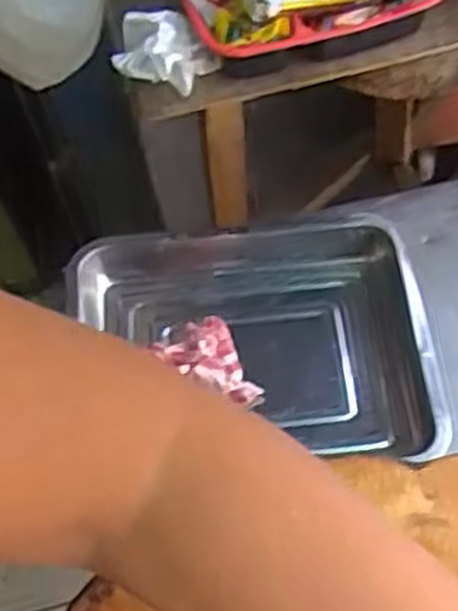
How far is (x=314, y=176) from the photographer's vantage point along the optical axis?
1521 mm

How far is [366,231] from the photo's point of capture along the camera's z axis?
0.779 m

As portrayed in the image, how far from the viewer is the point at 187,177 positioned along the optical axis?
6.145 ft

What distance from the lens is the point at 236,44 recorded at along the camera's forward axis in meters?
0.708

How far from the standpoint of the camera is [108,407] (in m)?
0.262

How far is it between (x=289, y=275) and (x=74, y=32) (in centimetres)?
29.4

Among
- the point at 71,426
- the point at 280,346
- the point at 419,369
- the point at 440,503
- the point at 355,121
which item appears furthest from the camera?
the point at 355,121

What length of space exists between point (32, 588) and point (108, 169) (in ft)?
2.083

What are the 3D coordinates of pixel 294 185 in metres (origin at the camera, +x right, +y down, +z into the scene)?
(0.119, -0.214, 1.548)

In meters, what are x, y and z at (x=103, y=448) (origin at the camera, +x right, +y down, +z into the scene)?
(-0.038, 0.043, 0.258)

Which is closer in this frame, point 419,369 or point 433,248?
point 419,369

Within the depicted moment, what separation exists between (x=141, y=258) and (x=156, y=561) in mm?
534

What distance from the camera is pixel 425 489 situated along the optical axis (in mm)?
575

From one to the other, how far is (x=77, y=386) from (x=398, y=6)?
1.924 feet

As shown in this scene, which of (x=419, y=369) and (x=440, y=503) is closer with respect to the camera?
(x=440, y=503)

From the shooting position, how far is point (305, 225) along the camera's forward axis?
787 mm

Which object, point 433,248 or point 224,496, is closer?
point 224,496

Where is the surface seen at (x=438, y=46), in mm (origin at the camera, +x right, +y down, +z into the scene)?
(184, -226, 755)

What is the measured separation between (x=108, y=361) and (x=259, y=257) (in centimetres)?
52.8

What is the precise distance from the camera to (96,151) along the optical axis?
4.011 feet

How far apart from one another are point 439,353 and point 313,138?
812 millimetres

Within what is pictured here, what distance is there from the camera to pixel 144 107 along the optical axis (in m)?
0.736

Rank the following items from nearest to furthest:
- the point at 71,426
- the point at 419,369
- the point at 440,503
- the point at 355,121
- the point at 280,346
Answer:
the point at 71,426
the point at 440,503
the point at 419,369
the point at 280,346
the point at 355,121
